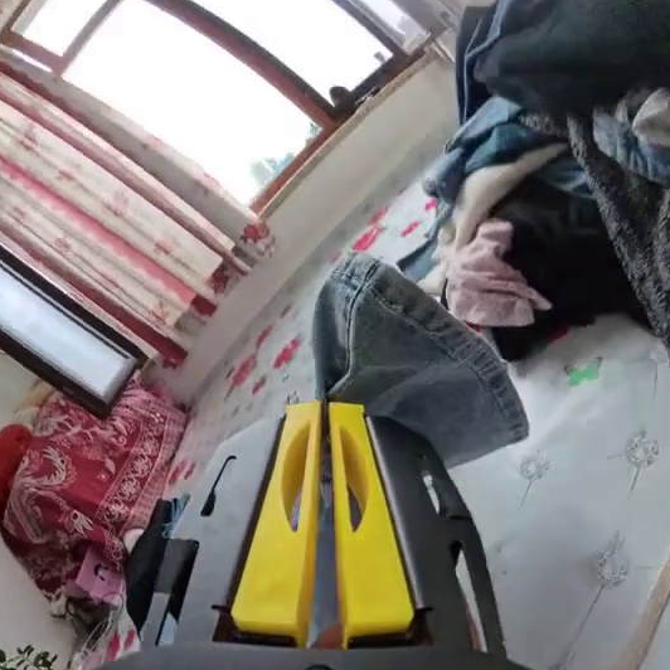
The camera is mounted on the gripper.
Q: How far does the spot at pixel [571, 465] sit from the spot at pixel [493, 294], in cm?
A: 24.9 cm
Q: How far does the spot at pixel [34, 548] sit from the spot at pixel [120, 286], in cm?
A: 138.7 cm
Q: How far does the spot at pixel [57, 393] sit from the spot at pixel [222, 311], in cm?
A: 98.2 cm
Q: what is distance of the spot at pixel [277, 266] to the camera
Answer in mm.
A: 1857 mm
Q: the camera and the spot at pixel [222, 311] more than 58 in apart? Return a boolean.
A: True
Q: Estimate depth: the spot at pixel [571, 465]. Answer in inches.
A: 12.5 in
